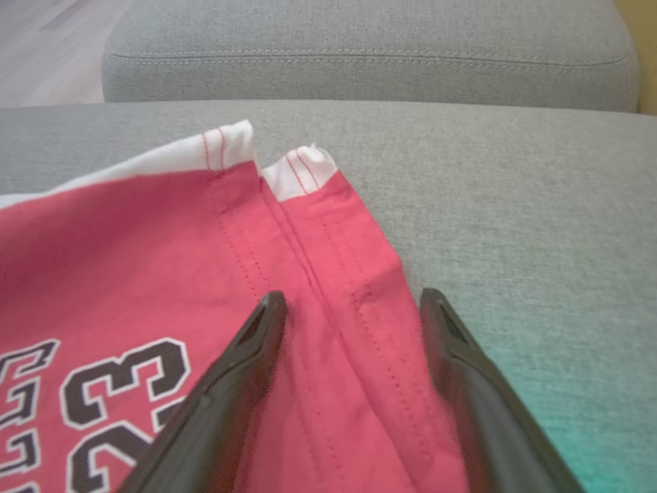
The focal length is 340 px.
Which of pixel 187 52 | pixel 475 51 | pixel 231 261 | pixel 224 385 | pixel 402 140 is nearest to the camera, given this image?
pixel 224 385

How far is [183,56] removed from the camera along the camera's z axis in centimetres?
32.6

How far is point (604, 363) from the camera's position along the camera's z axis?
8.5 cm

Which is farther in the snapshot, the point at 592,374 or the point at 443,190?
the point at 443,190

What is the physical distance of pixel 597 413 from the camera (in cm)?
7.7

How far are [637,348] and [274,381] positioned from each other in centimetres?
10.2

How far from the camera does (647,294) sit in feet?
0.319

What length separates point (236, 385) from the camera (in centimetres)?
7.4

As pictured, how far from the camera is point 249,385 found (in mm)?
77

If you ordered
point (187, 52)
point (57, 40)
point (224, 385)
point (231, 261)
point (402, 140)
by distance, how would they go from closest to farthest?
point (224, 385), point (231, 261), point (402, 140), point (187, 52), point (57, 40)

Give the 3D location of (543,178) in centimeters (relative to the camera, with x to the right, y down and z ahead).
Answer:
(8.8, -2.8, 13.4)

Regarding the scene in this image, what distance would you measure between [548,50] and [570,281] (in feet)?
0.887

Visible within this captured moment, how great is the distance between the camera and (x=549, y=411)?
78 mm

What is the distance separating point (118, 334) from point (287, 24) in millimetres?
310

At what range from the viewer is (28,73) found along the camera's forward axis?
3.714 ft

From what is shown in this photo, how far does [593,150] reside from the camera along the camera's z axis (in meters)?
0.147

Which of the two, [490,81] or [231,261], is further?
[490,81]

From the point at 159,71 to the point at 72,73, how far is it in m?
1.057

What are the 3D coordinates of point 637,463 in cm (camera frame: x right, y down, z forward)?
(7.4, 5.2, 7.0)

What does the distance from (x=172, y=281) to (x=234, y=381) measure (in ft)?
0.163

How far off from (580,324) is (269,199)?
110mm

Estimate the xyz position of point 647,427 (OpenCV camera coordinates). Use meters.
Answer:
(0.080, 0.045, 0.074)

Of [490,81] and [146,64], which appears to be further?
[146,64]
